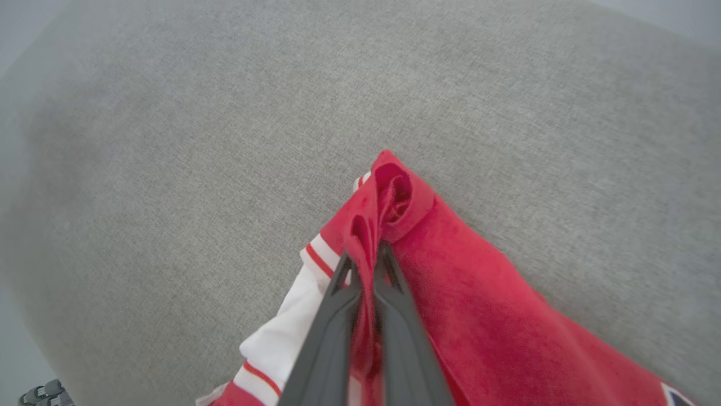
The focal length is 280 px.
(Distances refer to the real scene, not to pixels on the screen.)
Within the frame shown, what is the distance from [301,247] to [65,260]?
0.20 meters

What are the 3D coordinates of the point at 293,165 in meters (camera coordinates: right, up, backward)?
(-0.043, 0.023, -0.181)

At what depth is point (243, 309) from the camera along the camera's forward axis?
162 millimetres

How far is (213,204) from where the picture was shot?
184 mm

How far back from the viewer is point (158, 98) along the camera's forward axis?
0.23 metres

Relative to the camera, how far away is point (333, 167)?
176 mm

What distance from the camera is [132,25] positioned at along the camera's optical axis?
0.28 metres

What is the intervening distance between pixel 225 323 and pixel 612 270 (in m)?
0.21

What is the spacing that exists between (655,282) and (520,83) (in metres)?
0.13

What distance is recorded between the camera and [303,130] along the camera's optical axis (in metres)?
0.19

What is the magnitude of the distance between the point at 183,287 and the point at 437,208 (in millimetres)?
163

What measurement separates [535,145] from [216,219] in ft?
0.66

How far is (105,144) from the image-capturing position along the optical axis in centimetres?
22.3

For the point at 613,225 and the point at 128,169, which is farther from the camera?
the point at 128,169

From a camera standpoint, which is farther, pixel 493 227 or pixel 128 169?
pixel 128 169

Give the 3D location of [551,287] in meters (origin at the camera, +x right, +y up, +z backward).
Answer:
(0.095, -0.043, -0.136)

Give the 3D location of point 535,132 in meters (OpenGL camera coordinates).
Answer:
(0.105, 0.041, -0.164)

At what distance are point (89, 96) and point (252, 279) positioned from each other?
0.828ft

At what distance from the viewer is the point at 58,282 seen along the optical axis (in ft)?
0.68

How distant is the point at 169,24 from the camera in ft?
0.86
